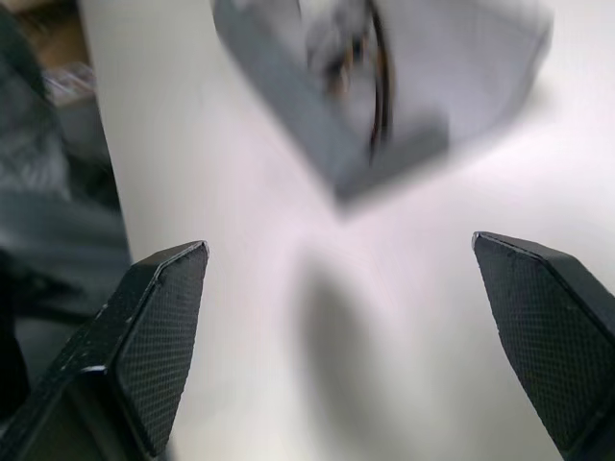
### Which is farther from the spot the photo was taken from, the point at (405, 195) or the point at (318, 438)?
the point at (405, 195)

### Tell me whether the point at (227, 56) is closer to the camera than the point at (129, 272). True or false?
false

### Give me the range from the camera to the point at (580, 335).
approximately 6.2 centimeters

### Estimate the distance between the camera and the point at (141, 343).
approximately 6.2 centimeters

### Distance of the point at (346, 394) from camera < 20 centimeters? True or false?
true

